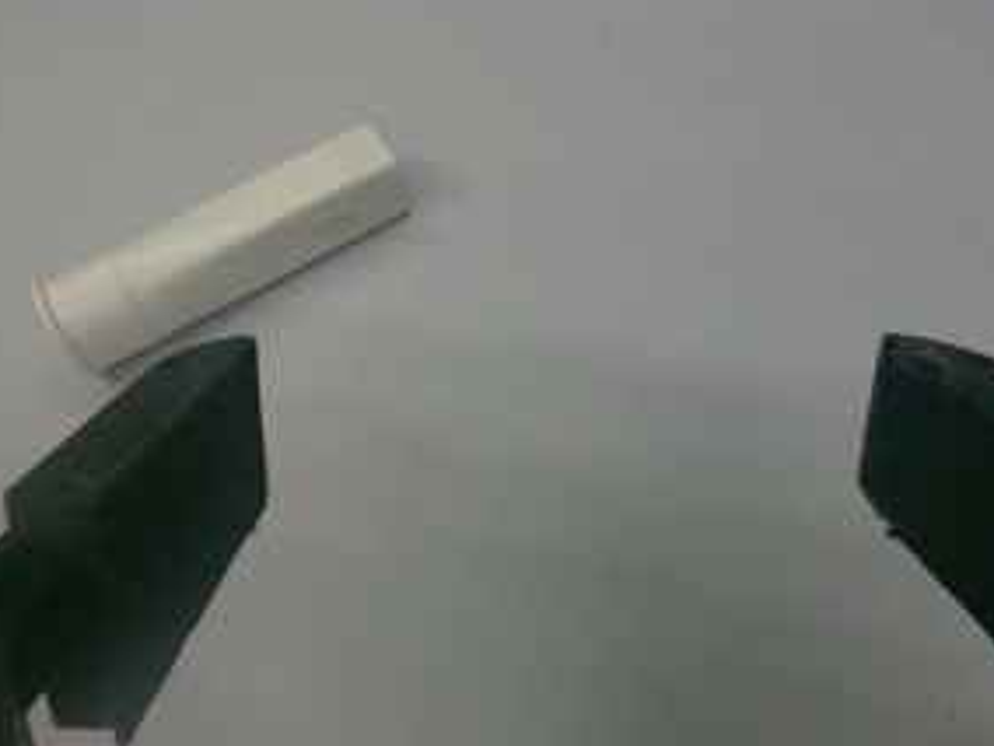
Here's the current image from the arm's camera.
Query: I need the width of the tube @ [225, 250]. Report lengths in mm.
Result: 23 mm.
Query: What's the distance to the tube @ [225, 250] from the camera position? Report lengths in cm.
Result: 17.7 cm.
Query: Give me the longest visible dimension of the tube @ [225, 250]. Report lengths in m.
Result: 0.085 m.
